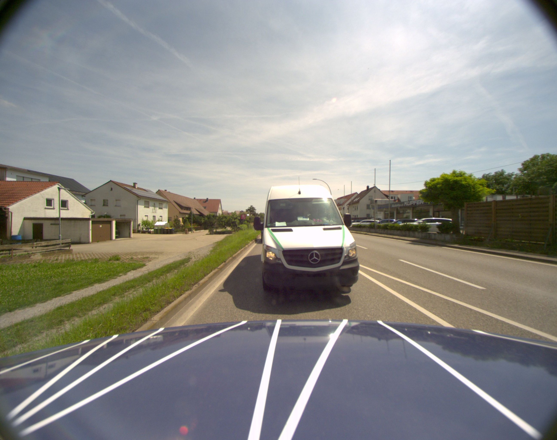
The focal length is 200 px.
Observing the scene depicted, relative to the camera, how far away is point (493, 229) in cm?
895

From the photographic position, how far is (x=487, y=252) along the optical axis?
8.40 metres

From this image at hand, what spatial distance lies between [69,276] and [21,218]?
20922mm

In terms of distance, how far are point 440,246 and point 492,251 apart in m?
2.05

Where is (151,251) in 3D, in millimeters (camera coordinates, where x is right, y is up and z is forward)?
(-9235, -2090, 14070)

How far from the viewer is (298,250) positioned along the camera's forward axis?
3.57m

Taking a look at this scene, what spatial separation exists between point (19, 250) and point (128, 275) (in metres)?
7.86

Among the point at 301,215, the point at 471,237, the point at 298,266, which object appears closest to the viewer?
the point at 298,266

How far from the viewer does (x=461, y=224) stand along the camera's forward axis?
1196cm

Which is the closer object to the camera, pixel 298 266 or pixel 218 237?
pixel 298 266

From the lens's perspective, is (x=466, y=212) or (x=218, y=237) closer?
(x=466, y=212)

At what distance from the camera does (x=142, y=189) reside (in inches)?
1640

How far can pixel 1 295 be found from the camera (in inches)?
210

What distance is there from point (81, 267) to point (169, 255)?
4178 mm

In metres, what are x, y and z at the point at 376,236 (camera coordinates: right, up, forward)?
(8.66, -1.30, 17.53)

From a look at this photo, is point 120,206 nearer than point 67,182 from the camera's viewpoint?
Yes

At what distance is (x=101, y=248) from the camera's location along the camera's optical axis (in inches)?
644

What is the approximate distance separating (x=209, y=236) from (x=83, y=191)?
30247 mm

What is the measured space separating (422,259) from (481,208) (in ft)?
16.5

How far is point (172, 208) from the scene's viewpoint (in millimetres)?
50979

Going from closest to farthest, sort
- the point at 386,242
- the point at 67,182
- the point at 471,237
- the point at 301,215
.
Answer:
1. the point at 301,215
2. the point at 471,237
3. the point at 386,242
4. the point at 67,182

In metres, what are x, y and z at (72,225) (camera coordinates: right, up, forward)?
(-20.35, -0.30, 19.26)

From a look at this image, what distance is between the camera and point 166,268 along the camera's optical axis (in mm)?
8434
